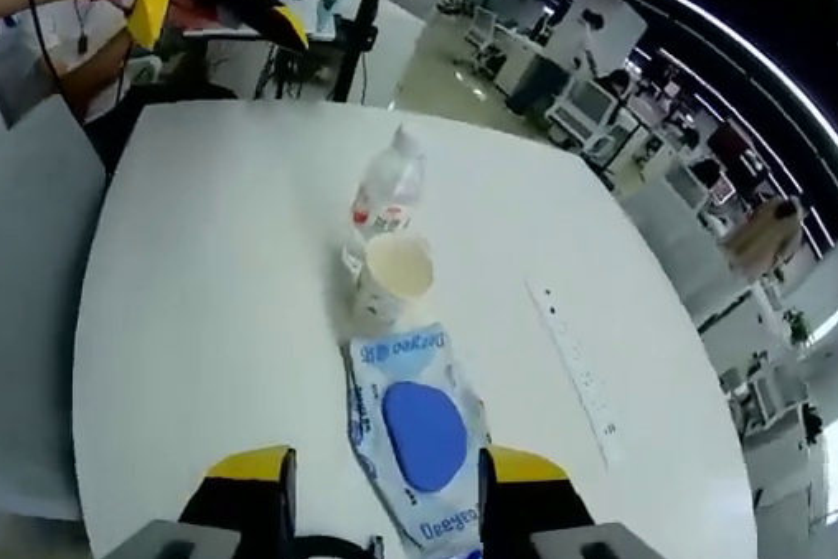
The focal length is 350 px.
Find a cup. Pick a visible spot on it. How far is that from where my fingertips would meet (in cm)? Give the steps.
Where the fingertips would meet: at (408, 435), depth ≈ 12.8 cm
Cup: at (396, 279), depth ≈ 30.1 cm
Ahead = object depth − fingertip depth = 30.1 − 12.8 = 17.3 cm
Right of the fingertips ≈ 0.3 cm
Down from the fingertips ≈ -6.8 cm
Total distance = √(ahead² + right² + down²) = √(17.3² + 0.3² + (-6.8)²) = 18.6 cm
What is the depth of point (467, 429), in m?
0.309
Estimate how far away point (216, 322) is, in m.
0.309
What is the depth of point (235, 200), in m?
0.401
